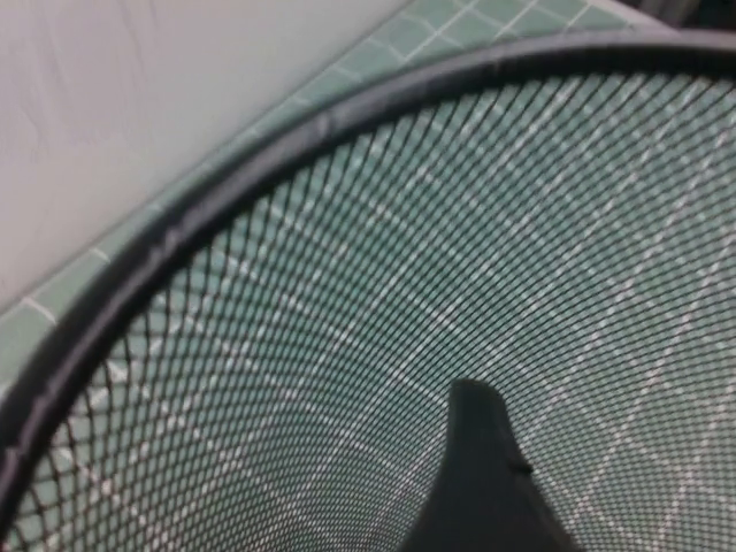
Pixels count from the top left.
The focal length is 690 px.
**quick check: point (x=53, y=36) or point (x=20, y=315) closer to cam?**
point (x=53, y=36)

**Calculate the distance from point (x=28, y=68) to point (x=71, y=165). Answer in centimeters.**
6.8 cm

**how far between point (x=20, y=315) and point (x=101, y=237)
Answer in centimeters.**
7.3 cm

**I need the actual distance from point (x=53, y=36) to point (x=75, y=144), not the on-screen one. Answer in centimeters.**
6.6 cm

